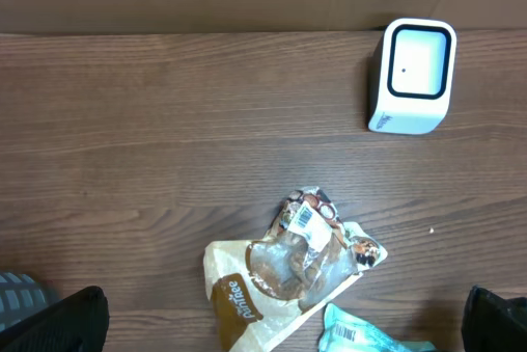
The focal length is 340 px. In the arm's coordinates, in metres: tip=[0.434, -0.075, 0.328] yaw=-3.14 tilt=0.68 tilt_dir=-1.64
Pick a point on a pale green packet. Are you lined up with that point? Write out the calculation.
Pale green packet: at (356, 346)
Going straight down, the gripper lands at: (262, 276)
Gap right in the picture ~ 0.108 m
Gap up in the picture ~ -0.076 m
Picture right, in the arm's axes = (cos(yaw), sin(yaw)) = (cos(-3.14), sin(-3.14)) = (-1.000, -0.002)
Picture up, in the arm's axes = (-sin(yaw), cos(yaw)) = (0.002, -1.000)
Move = gap right * picture right + gap up * picture up = 0.108 * (-1.000, -0.002) + (-0.076) * (0.002, -1.000) = (-0.108, 0.076) m
New position = tip + move = (0.434, -0.075) + (-0.108, 0.076) = (0.326, 0.001) m
Distance to move = sqrt((-0.108)**2 + 0.076**2) = 0.132 m
Lined up (within 0.02 m)? 0.132 >= 0.02, so no
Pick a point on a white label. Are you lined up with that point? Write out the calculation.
White label: at (310, 226)
Going straight down, the gripper lands at: (262, 276)
Gap right in the picture ~ 0.053 m
Gap up in the picture ~ 0.056 m
Picture right, in the arm's axes = (cos(yaw), sin(yaw)) = (cos(-3.14), sin(-3.14)) = (-1.000, -0.002)
Picture up, in the arm's axes = (-sin(yaw), cos(yaw)) = (0.002, -1.000)
Move = gap right * picture right + gap up * picture up = 0.053 * (-1.000, -0.002) + 0.056 * (0.002, -1.000) = (-0.053, -0.056) m
New position = tip + move = (0.434, -0.075) + (-0.053, -0.056) = (0.381, -0.131) m
Distance to move = sqrt((-0.053)**2 + (-0.056)**2) = 0.077 m
Lined up (within 0.02 m)? 0.077 >= 0.02, so no
